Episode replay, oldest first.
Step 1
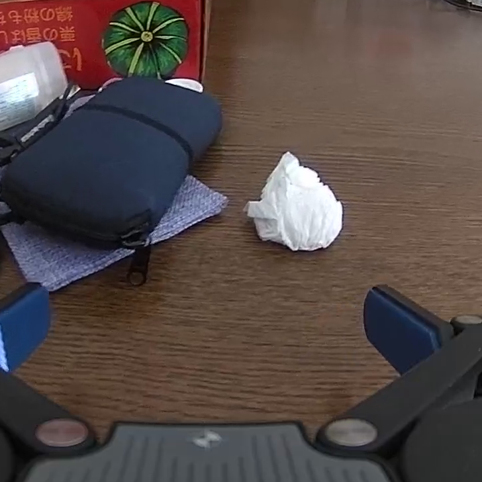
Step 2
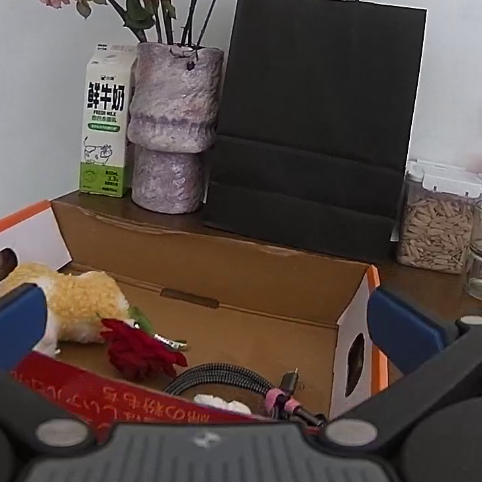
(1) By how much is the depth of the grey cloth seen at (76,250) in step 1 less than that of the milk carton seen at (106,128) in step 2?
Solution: 53.3 cm
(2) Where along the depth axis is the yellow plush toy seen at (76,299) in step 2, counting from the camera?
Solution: approx. 35.3 cm
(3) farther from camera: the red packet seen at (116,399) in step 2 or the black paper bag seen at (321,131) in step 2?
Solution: the black paper bag
